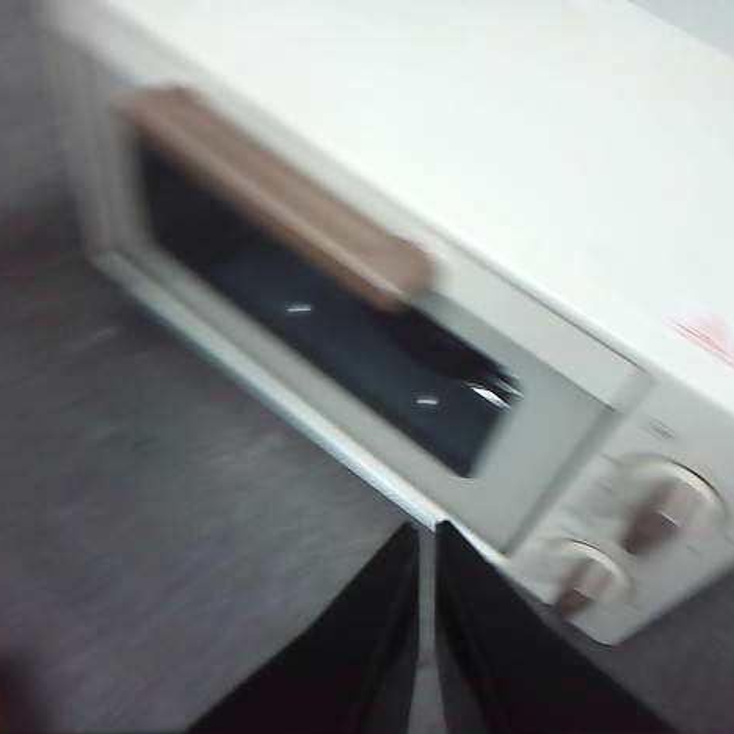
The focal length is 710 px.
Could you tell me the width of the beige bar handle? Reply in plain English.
The real width of the beige bar handle is roughly 23 mm.

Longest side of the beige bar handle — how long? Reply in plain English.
The length of the beige bar handle is about 127 mm.

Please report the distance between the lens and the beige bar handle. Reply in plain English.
The distance from the camera to the beige bar handle comes out to 236 mm.

